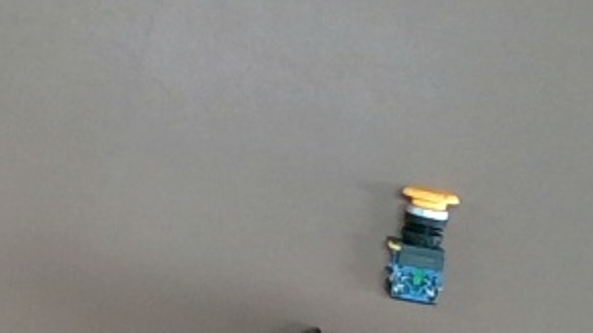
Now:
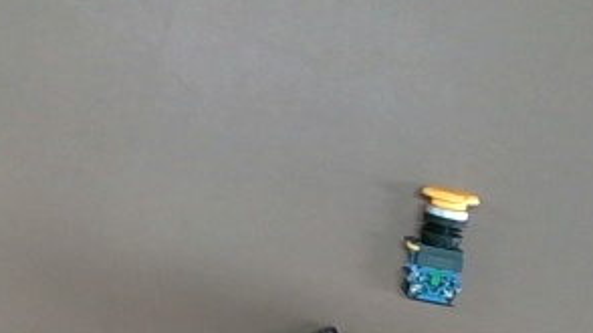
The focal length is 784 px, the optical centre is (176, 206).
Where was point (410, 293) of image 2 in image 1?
[392, 293]
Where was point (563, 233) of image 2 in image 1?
[543, 230]
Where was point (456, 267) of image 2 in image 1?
[438, 266]
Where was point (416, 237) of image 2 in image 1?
[397, 237]
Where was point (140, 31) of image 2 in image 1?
[121, 38]
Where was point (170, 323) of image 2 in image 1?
[156, 327]
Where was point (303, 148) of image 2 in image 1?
[284, 151]
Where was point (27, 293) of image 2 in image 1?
[14, 299]
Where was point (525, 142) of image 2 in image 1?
[503, 141]
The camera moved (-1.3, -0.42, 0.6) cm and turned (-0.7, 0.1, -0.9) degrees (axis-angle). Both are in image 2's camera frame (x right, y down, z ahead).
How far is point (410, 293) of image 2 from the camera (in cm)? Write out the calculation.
In image 1: (392, 293)
Lens distortion: small
With the camera's turn undone = (392, 293) rotated by (0.7, -0.1, 0.9) degrees = (389, 287)
Disparity in x = 389 - 410 = -21 px
Pixels from centre = 389 - 176 = 213 px
Depth = (focal length · move right - pixels from centre · move ahead) / disparity = (784 · (-1.3) - 213 · 0.6) / (-21) = (-1019.2 - 127.8) / (-21) = -1147 / (-21) = 54.6 cm
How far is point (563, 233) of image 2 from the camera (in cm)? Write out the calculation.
In image 1: (543, 230)
Lens distortion: small
With the camera's turn undone = (543, 230) rotated by (0.7, -0.1, 0.9) degrees = (541, 226)
Disparity in x = 541 - 563 = -22 px
Pixels from centre = 541 - 176 = 365 px
Depth = (focal length · move right - pixels from centre · move ahead) / disparity = (784 · (-1.3) - 365 · 0.6) / (-22) = (-1019.2 - 219) / (-22) = -1238.2 / (-22) = 56.3 cm
